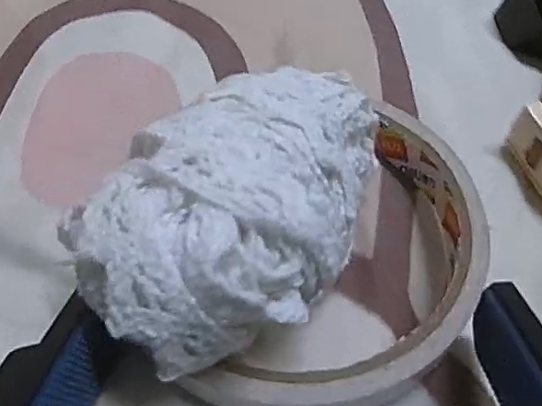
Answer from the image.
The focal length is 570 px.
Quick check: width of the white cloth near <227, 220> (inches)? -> Around 1.7 in across.
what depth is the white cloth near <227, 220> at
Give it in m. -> Looks like 0.088 m.
